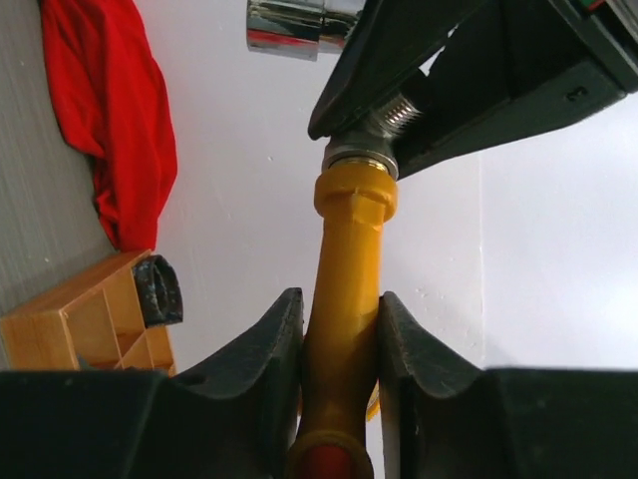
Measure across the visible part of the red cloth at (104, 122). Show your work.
True size ≈ 13.2 cm
Edges: (62, 130), (169, 111)
Size in pixels = √((169 − 62)² + (130 − 111)²) = 109 px
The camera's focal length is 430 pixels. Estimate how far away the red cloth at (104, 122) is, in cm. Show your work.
Distance = focal length × true size ÷ size in pixels = 430 × 13.2 ÷ 109 = 52.1 cm
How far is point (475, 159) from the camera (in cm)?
71.8
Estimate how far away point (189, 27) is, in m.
0.60
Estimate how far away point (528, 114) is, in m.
0.12
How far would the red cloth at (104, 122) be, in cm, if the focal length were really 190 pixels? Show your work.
Distance = focal length × true size ÷ size in pixels = 190 × 13.2 ÷ 109 = 23.0 cm
